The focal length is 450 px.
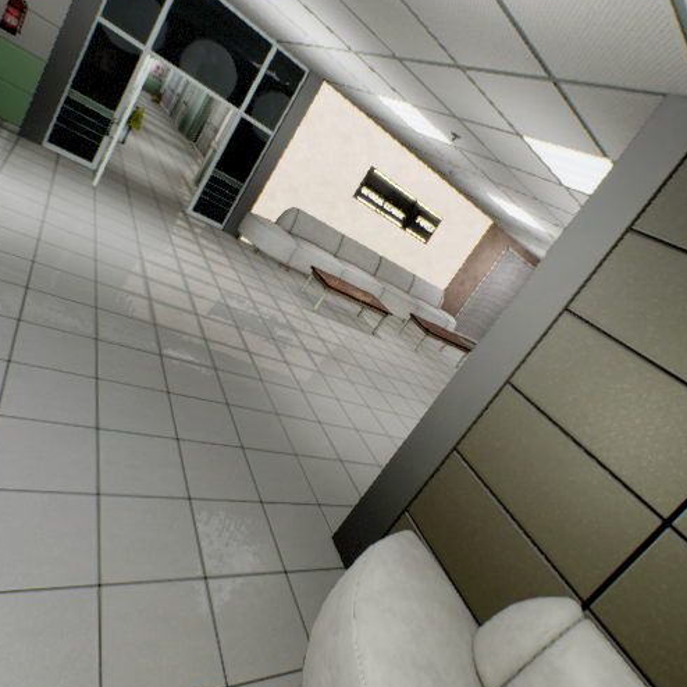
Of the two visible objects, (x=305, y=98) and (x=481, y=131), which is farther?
(x=305, y=98)

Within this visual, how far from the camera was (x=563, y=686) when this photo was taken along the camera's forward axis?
1.76m

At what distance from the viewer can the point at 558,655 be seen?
1817mm

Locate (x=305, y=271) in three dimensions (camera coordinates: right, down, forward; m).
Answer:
(-0.75, -1.44, 8.78)

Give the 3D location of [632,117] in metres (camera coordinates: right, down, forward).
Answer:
(1.77, -1.39, 2.59)

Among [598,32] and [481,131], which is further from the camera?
[481,131]

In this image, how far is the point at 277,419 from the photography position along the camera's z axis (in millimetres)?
4011

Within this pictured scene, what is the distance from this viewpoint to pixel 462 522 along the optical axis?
2.47 metres

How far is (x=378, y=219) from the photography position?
9.86 metres

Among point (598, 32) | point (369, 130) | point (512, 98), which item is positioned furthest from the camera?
point (369, 130)

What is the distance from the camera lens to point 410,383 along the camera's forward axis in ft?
23.4

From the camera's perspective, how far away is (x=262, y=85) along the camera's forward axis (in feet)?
24.5

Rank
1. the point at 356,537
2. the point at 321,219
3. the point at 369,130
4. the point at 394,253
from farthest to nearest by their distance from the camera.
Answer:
the point at 394,253, the point at 321,219, the point at 369,130, the point at 356,537

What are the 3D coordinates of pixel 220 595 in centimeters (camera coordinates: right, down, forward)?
(-61, 126, 234)

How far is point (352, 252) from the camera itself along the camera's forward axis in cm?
975

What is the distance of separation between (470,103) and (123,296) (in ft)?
12.5

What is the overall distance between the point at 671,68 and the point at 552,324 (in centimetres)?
132

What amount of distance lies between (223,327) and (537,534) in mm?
3750

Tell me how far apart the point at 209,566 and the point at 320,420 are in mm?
2092

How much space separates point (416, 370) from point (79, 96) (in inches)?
269

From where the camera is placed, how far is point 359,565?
223cm

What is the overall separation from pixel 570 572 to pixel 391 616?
0.83 metres
